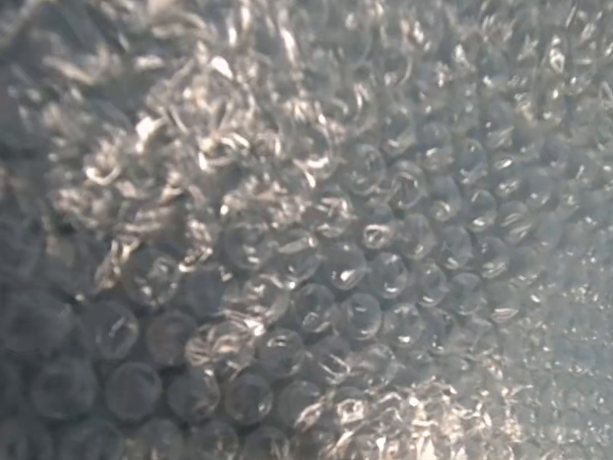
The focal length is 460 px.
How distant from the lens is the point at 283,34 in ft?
0.285

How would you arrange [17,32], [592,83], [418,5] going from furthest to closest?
[592,83] → [418,5] → [17,32]

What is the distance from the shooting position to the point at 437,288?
0.101 m

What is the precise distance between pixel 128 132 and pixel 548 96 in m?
0.094

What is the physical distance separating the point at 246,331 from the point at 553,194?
0.084m

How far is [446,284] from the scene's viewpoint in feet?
0.335

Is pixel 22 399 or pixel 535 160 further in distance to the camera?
pixel 535 160

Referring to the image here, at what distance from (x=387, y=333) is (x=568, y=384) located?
0.064m

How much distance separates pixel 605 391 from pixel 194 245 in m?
0.125

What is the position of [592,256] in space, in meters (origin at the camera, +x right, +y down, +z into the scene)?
(0.080, 0.007, 0.120)

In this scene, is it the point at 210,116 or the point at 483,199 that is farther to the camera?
the point at 483,199

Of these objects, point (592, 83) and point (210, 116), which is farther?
point (592, 83)

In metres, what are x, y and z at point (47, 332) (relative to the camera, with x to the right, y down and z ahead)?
(-0.040, 0.016, 0.076)

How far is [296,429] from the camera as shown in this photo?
3.53 inches

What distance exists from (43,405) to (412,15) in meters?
0.094

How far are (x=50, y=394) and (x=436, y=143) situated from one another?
0.277ft

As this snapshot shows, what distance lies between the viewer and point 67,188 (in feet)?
0.250

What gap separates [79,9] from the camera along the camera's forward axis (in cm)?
7.7

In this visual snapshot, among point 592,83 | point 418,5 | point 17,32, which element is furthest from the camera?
point 592,83

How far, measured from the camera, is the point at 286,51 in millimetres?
87

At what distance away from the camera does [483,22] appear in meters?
0.103

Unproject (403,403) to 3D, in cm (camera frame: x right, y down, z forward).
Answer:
(2.2, 3.8, 9.9)

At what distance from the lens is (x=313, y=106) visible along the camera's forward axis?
0.293 ft
